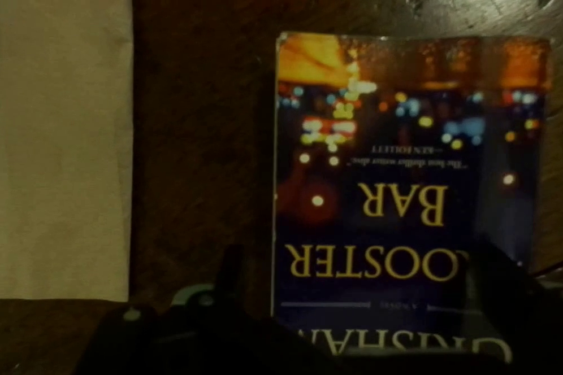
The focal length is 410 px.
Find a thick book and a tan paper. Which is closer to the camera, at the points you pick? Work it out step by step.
Thick book: at (408, 117), depth ≈ 15.7 cm
Tan paper: at (39, 52), depth ≈ 19.6 cm
Comparison: 15.7 < 19.6
Answer: thick book
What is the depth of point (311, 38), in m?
0.156
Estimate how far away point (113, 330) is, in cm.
10.5
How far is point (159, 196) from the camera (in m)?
0.203
